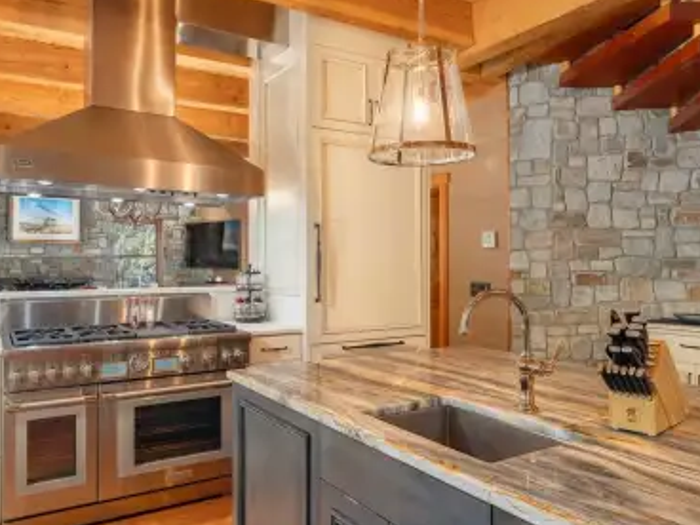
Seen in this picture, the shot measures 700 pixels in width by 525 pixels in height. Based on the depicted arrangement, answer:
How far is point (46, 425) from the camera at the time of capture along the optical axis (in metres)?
2.67

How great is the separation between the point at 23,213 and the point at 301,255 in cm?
666

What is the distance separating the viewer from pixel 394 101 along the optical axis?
1913mm

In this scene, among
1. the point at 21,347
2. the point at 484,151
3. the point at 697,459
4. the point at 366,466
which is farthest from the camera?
the point at 484,151

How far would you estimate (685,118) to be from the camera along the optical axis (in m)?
3.57

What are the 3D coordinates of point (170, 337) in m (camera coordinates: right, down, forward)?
(-0.94, 0.39, 3.01)

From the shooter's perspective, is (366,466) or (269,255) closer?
(366,466)

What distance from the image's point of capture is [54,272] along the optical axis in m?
8.44

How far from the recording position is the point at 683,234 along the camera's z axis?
13.4 ft

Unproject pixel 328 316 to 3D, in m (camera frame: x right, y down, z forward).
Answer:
(-0.13, 0.31, 3.36)

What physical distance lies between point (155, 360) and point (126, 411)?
281mm

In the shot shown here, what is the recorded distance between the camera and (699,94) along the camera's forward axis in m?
3.41

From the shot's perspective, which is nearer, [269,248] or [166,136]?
[166,136]

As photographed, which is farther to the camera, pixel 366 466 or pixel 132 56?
pixel 132 56

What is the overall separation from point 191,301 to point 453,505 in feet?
9.36

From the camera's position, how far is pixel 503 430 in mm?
1535

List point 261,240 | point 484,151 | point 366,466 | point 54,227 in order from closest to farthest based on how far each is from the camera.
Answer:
1. point 366,466
2. point 261,240
3. point 484,151
4. point 54,227

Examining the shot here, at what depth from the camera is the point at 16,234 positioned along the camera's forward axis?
8222 mm

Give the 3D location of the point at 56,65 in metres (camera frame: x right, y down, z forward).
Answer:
(-2.15, -1.43, 4.23)

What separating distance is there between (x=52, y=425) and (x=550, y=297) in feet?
11.3

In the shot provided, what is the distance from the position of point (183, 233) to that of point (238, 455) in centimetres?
747

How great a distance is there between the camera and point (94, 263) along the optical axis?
8.68 m

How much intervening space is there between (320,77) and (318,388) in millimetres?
2154
